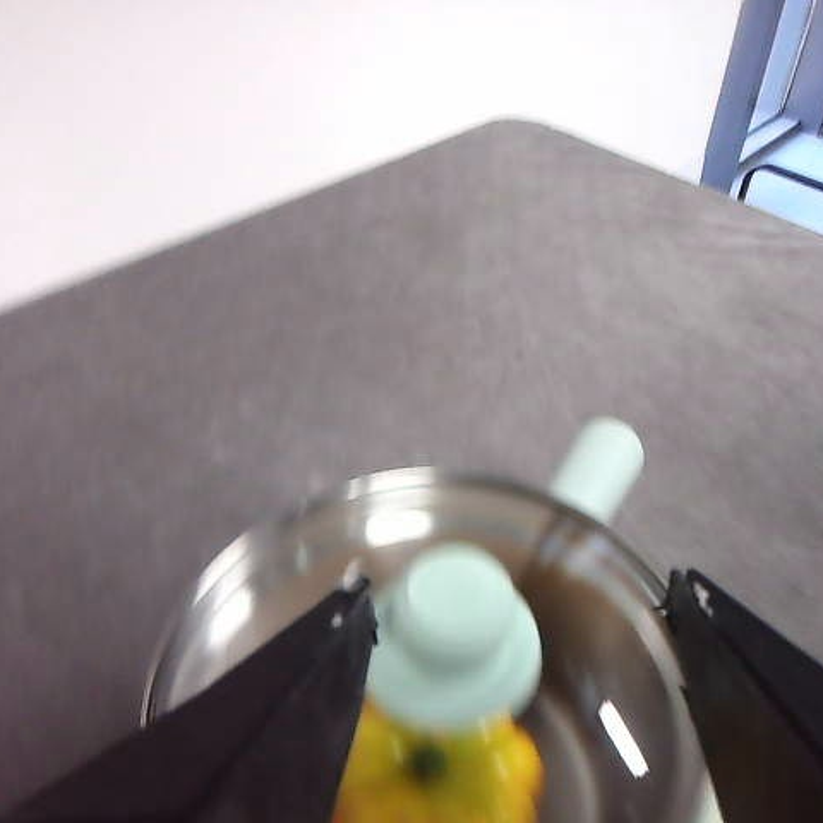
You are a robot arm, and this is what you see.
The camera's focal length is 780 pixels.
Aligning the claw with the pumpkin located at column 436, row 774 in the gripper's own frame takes 1.1 inches left and 4.5 inches down.
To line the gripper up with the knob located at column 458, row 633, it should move 0.7 inches left and 1.9 inches down.
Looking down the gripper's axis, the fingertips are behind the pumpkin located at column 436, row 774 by 3.1 inches.
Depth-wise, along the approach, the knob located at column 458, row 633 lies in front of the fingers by 2.2 inches.
